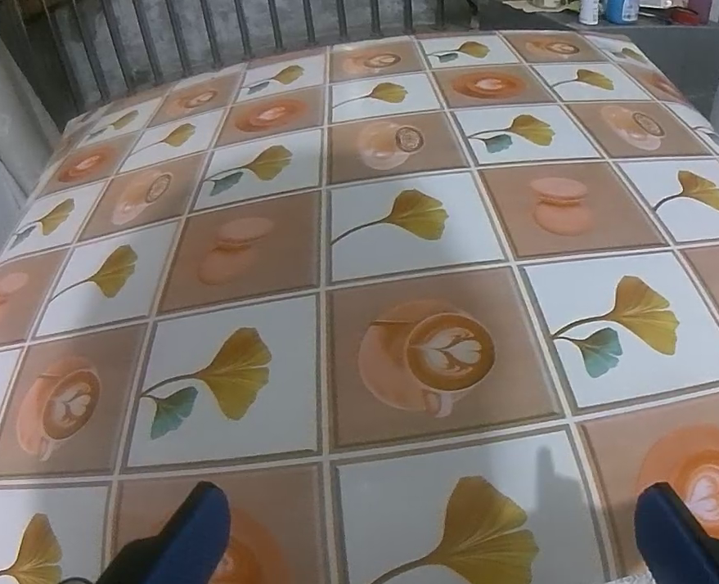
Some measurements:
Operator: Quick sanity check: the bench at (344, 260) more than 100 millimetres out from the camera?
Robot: yep
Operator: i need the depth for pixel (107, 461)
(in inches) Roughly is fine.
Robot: roughly 8 inches
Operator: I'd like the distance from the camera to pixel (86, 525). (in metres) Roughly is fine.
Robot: roughly 0.18 metres
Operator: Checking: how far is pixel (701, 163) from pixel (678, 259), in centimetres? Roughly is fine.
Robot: roughly 13 centimetres
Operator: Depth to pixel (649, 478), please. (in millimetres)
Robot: roughly 162 millimetres
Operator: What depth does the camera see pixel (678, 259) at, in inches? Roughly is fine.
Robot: roughly 10 inches
